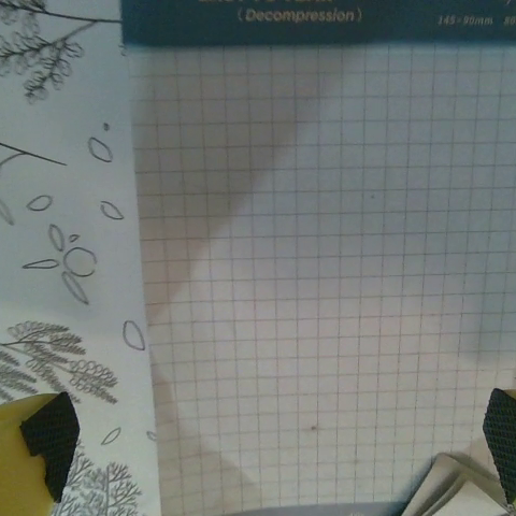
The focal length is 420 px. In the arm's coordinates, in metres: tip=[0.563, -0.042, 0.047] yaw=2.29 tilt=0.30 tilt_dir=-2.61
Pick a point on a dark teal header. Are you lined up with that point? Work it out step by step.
Dark teal header: at (339, 23)
Where the gripper would land: (274, 369)
Gap right in the image ~ 0.017 m
Gap up in the image ~ 0.088 m
Image right, in the arm's axes = (cos(yaw), sin(yaw)) = (cos(2.29), sin(2.29)) = (-0.659, 0.752)
Image up, in the arm's axes = (-sin(yaw), cos(yaw)) = (-0.752, -0.659)
Move = gap right * image right + gap up * image up = 0.017 * (-0.659, 0.752) + 0.088 * (-0.752, -0.659) = (-0.077, -0.045) m
Goal = tip + move = (0.563, -0.042) + (-0.077, -0.045) = (0.486, -0.087) m
Length of the move = sqrt((-0.077)**2 + (-0.045)**2) = 0.089 m
Lined up (within 0.02 m)? 0.089 >= 0.02, so no
